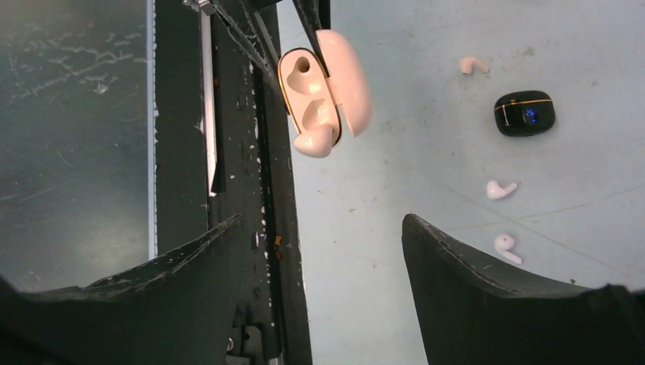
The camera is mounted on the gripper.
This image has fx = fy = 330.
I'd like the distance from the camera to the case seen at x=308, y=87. 0.165 m.
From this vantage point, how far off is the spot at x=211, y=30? 0.390 m.
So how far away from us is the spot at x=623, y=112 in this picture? 0.324 m.
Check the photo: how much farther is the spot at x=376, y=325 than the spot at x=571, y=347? 0.260 m.
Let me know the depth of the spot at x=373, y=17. 0.373 m.
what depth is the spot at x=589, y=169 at 0.317 m.
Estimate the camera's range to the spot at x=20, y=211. 0.371 m.
